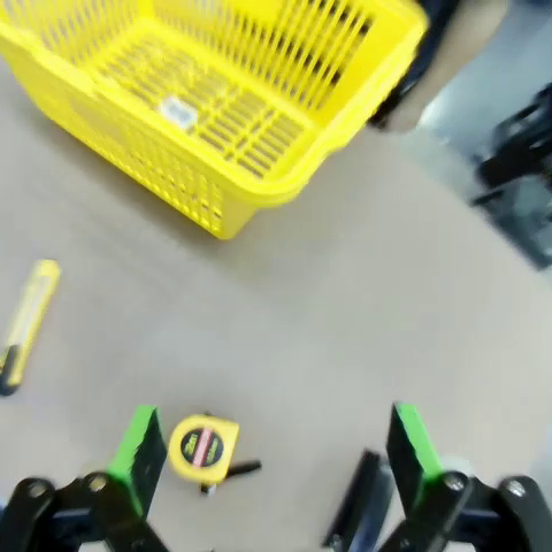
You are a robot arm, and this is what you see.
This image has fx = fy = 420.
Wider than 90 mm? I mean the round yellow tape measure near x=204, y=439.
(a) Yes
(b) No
(b) No
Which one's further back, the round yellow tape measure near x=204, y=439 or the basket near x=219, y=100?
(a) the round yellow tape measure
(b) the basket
(b) the basket
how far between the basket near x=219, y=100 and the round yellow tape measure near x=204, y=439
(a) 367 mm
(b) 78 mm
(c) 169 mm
(a) 367 mm
